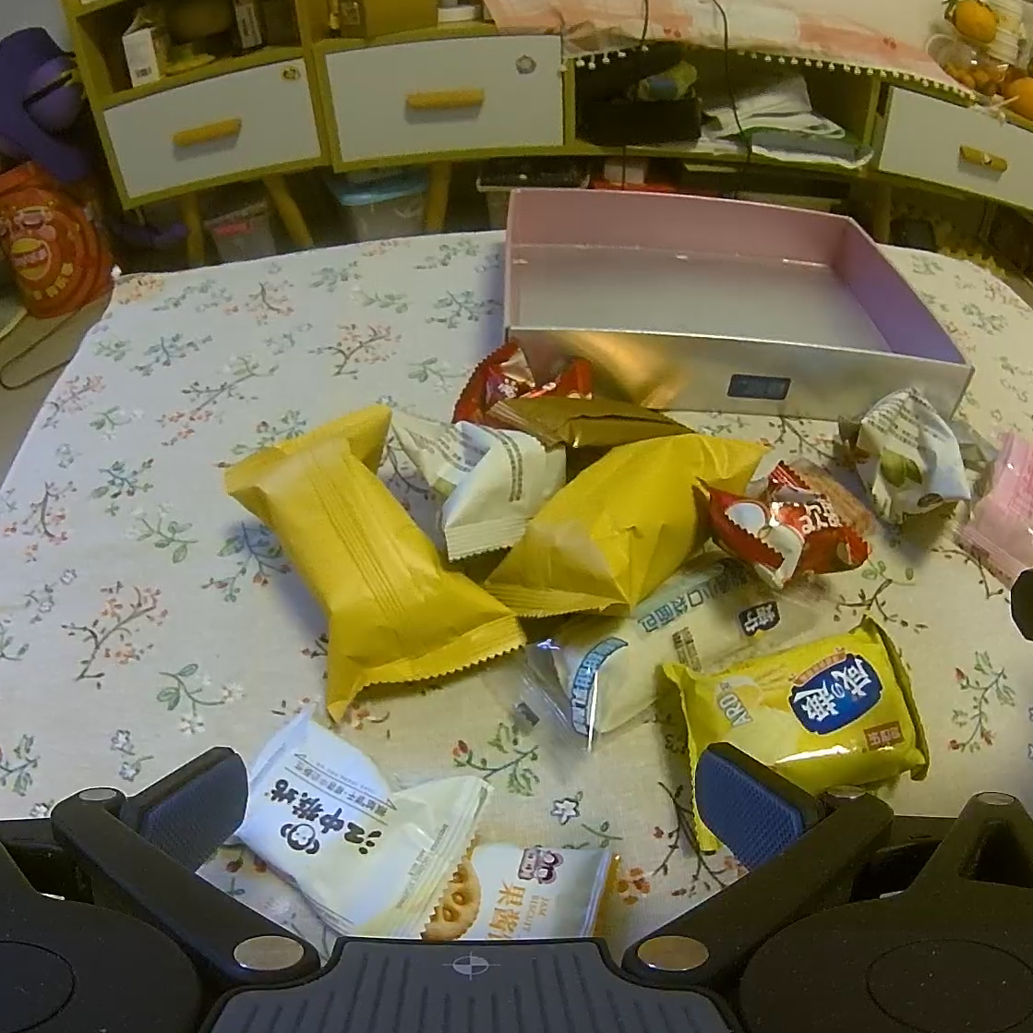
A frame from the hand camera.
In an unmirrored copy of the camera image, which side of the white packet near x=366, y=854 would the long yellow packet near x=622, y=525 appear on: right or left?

Right.

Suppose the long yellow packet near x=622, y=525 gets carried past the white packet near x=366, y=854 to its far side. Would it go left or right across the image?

Left.

